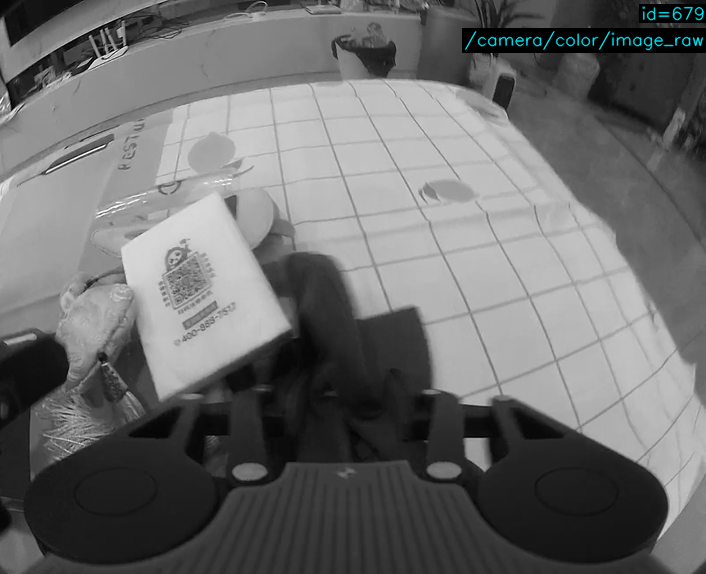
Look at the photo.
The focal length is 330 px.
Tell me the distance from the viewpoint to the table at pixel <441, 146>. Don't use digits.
twenty-eight centimetres
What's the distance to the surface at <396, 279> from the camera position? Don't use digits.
twenty centimetres
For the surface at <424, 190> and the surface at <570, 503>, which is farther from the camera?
the surface at <424, 190>
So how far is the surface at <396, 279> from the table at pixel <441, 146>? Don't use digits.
sixteen centimetres
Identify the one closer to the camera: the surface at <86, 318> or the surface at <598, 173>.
the surface at <86, 318>
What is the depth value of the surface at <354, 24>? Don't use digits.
one hundred six centimetres
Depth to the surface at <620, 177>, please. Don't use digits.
one hundred four centimetres
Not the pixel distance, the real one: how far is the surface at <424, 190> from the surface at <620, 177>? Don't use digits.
one hundred forty-nine centimetres
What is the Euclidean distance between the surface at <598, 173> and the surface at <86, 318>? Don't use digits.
one hundred fifty-seven centimetres
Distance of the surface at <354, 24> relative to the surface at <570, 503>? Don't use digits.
one hundred fifty-seven centimetres
